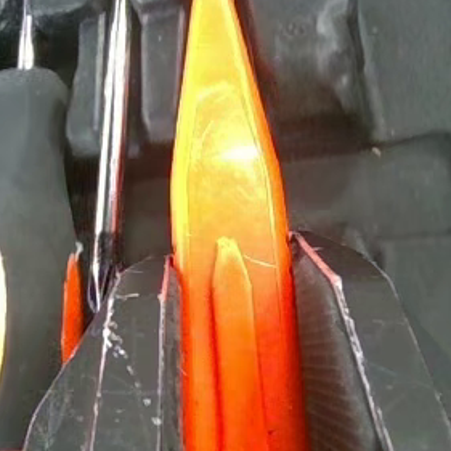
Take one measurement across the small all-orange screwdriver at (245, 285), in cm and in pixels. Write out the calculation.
Real span ≈ 1.5 cm
Endpoints: (180, 288), (292, 283)
Apparent span = sqrt((292 - 180)^2 + (288 - 283)^2) = 112 px
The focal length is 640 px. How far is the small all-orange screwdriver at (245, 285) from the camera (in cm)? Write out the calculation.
Distance from the camera = focal length * real span / apparent span = 640 * 1.5 / 112 = 8.6 cm
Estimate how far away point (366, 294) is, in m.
0.07
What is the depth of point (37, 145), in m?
0.12
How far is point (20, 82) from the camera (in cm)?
12.2
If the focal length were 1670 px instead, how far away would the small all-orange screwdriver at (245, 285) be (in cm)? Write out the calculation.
Distance from the camera = focal length * real span / apparent span = 1670 * 1.5 / 112 = 22.4 cm
